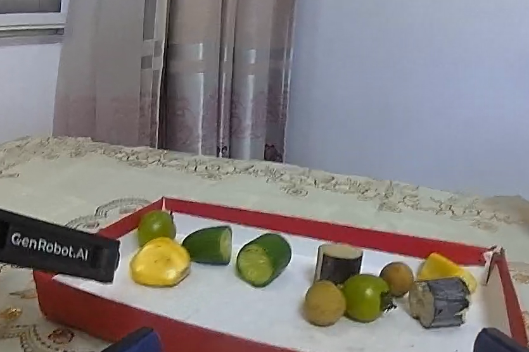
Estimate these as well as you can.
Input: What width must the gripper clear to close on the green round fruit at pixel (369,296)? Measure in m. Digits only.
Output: 0.032
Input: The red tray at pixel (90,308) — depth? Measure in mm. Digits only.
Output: 265
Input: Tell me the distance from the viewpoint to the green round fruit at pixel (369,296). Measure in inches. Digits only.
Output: 12.5
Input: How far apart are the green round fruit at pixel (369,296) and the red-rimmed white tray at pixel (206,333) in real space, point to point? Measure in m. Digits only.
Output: 0.119
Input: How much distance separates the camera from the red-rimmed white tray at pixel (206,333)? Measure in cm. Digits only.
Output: 24.6
